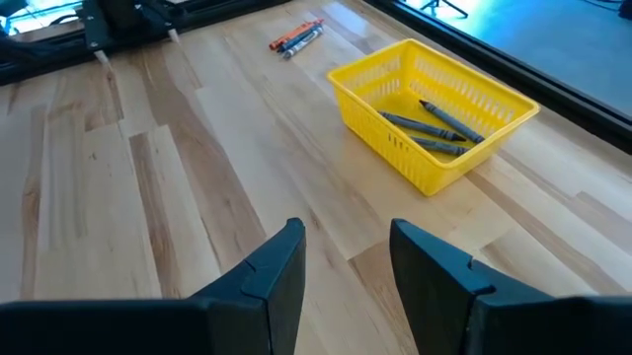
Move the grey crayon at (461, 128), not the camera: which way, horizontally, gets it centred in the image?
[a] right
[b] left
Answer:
b
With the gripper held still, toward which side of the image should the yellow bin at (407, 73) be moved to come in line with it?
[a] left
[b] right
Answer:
a
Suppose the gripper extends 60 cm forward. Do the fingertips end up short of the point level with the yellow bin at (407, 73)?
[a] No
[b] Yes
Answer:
a
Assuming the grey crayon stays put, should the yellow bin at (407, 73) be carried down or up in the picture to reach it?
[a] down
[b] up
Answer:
a
